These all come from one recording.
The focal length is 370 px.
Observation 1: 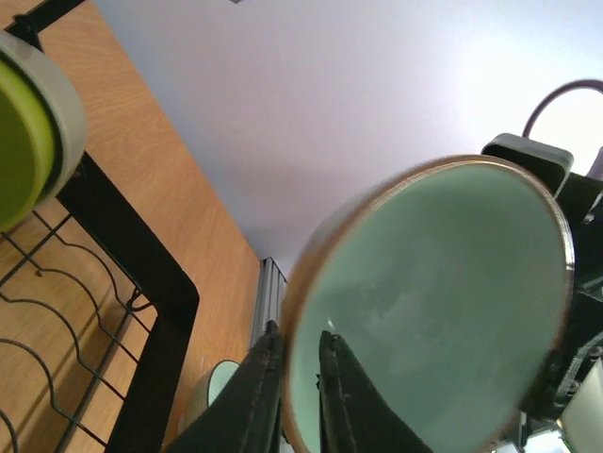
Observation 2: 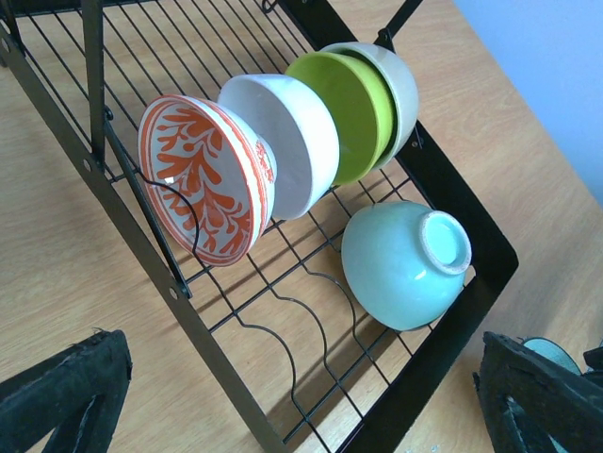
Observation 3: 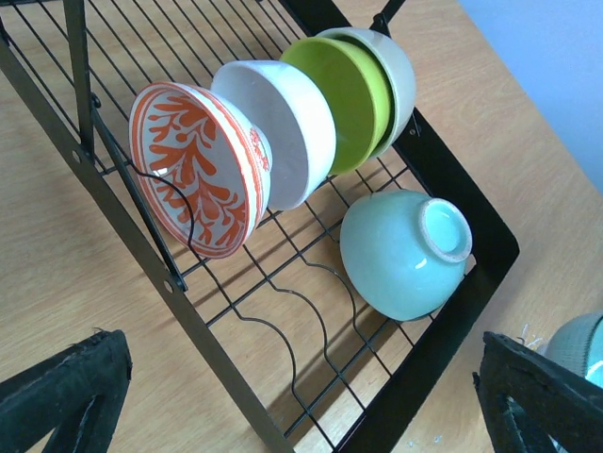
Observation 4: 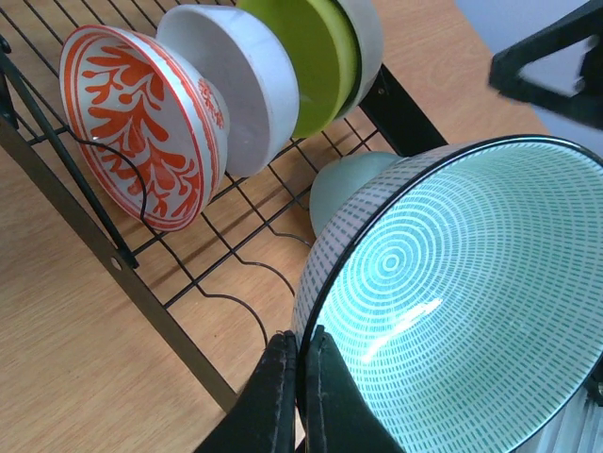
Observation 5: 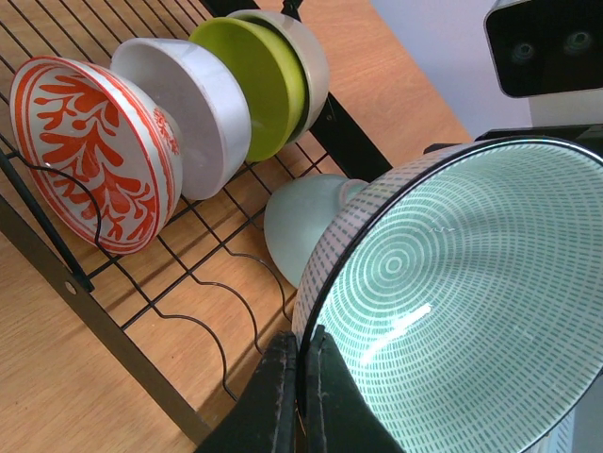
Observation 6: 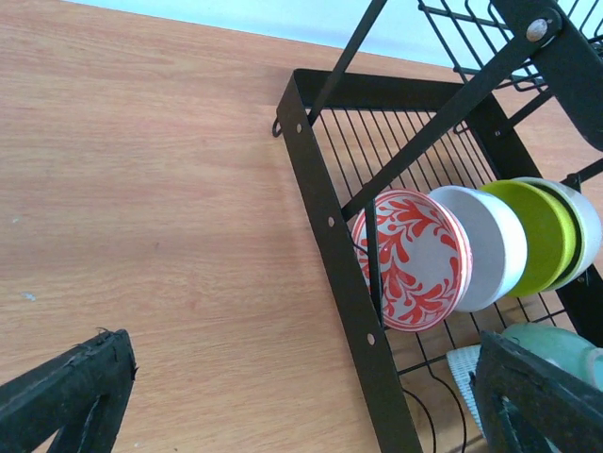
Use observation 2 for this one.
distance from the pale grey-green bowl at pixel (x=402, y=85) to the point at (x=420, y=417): 29 cm.
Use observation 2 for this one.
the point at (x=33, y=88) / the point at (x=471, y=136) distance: 51 cm.
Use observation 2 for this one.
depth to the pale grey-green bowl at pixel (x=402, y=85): 30 cm.
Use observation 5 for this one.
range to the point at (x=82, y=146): 25 cm.
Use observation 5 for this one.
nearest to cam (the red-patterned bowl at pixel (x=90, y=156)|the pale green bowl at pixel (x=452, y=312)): The pale green bowl.
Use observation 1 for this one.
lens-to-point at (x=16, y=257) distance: 28 cm.
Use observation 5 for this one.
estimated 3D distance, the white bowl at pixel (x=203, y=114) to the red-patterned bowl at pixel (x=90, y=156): 9 cm.
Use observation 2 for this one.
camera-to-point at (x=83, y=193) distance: 27 cm.
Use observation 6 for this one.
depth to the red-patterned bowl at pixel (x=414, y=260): 34 cm.
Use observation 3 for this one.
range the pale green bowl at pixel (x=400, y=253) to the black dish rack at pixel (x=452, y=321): 10 cm.
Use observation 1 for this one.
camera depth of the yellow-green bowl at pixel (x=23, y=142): 19 cm.
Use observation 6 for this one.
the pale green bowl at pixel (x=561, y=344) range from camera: 31 cm.
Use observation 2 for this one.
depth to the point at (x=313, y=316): 32 cm.
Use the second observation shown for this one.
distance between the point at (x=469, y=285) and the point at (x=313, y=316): 18 cm.
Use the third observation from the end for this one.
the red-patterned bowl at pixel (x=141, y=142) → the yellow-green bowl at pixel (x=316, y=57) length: 13 cm.
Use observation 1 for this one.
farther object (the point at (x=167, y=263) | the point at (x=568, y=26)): The point at (x=568, y=26).
